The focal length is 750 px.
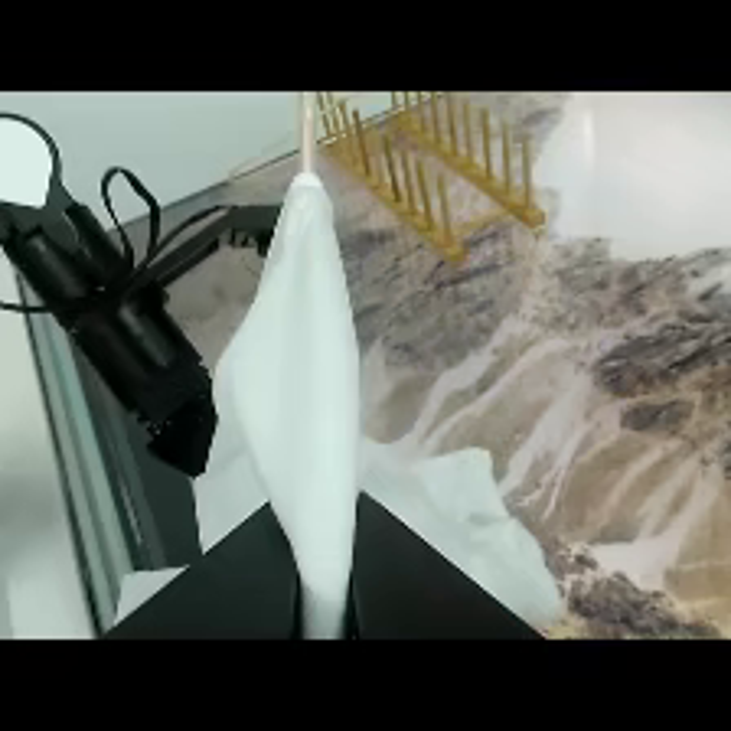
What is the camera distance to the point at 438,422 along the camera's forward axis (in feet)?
2.058

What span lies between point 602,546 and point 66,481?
0.479 meters

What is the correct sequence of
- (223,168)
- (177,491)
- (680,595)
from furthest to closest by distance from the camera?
(223,168) → (177,491) → (680,595)

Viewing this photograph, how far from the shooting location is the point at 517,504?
1.832 ft

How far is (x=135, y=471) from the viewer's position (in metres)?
0.700

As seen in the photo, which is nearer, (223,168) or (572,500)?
(572,500)

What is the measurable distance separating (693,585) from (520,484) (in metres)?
0.134

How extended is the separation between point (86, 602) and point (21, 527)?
0.122 metres

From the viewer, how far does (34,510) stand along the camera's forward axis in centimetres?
69.9

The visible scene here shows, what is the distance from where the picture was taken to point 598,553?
51.9 cm

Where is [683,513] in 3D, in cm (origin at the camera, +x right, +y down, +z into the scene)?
(25.4, 7.7, 52.1)

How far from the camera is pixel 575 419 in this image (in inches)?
23.55

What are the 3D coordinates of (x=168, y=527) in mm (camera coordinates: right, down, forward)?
(-129, 106, 643)

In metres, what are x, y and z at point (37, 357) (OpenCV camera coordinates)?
(-0.327, -0.054, 0.870)

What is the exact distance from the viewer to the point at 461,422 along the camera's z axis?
62.2 cm

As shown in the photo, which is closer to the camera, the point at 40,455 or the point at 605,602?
the point at 605,602

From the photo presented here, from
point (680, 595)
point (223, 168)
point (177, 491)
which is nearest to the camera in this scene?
point (680, 595)

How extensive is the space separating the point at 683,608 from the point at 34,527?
21.05 inches

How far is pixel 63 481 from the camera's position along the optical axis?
71.5cm

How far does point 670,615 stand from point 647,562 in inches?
1.52

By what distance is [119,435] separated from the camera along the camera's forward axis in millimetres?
741

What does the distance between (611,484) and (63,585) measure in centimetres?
44.9
